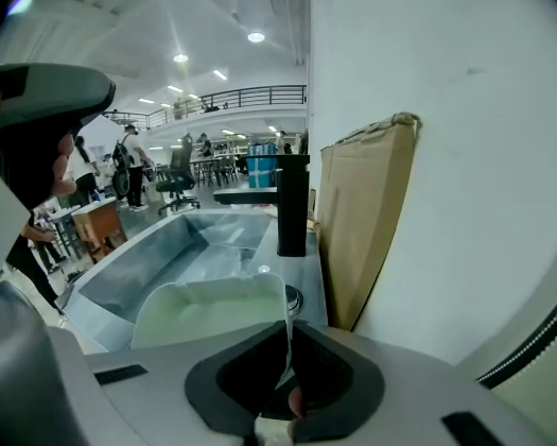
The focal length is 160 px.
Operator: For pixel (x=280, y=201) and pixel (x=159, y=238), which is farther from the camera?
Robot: Between pixel (x=280, y=201) and pixel (x=159, y=238), the more distant from the lens is pixel (x=159, y=238).
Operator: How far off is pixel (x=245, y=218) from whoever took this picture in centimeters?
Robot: Seen from the camera, pixel (x=245, y=218) lies at a depth of 52.2 cm.
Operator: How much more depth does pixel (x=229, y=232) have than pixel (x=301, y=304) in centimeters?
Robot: Pixel (x=229, y=232) sits deeper in the scene than pixel (x=301, y=304), by 36.4 cm.
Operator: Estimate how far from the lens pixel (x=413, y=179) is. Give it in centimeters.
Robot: Judging by eye, pixel (x=413, y=179) is 8.4 cm from the camera.
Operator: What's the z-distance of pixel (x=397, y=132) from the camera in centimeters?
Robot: Pixel (x=397, y=132) sits 8.1 cm from the camera.
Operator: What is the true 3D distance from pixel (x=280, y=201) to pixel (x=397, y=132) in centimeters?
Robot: The distance from pixel (x=280, y=201) to pixel (x=397, y=132) is 18.8 cm.
